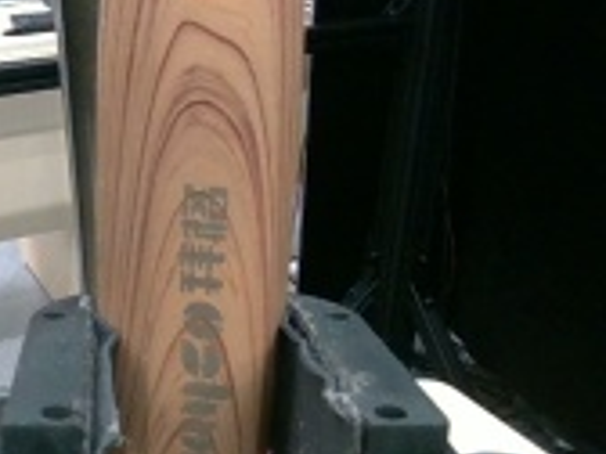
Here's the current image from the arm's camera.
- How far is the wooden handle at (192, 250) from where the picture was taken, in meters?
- Estimated at 0.096 m.
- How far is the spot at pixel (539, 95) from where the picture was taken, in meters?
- Estimated at 1.362 m.
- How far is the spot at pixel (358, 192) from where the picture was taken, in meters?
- Estimated at 1.611 m.
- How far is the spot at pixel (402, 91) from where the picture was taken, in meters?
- Estimated at 1.522 m.
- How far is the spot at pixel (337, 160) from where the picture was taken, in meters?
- Estimated at 1.556 m.
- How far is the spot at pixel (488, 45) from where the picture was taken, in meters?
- Estimated at 1.440 m.
